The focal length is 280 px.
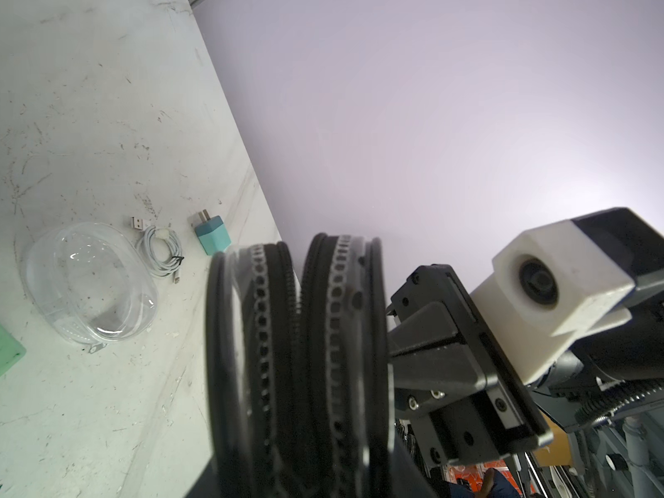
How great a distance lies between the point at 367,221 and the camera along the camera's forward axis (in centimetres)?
73.0

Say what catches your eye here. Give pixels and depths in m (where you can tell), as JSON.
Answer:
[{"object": "teal-blue adapter", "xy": [212, 235], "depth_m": 0.400}, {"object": "white cable", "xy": [161, 254]}, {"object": "empty clear case", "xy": [88, 280]}]

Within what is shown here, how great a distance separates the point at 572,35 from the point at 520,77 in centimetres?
9.7

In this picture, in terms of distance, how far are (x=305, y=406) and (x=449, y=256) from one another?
735 mm

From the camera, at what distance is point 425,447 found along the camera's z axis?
0.18 m

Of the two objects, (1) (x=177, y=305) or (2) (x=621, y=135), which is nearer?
(1) (x=177, y=305)

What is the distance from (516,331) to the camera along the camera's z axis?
0.509 ft

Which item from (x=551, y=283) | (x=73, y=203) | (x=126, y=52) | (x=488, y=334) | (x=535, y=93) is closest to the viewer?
(x=551, y=283)

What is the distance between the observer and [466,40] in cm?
58.1

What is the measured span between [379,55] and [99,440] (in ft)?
2.38

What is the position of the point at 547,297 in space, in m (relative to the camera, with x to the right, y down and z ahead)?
(0.085, 0.018, 0.118)

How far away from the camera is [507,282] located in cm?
13.1

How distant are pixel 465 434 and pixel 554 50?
0.70 metres

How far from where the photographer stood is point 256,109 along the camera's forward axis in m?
0.68

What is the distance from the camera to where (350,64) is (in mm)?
619

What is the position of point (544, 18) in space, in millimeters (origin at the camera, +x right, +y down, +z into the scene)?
(399, -410, 555)

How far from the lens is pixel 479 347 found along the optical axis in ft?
0.54

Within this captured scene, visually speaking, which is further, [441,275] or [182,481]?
[182,481]
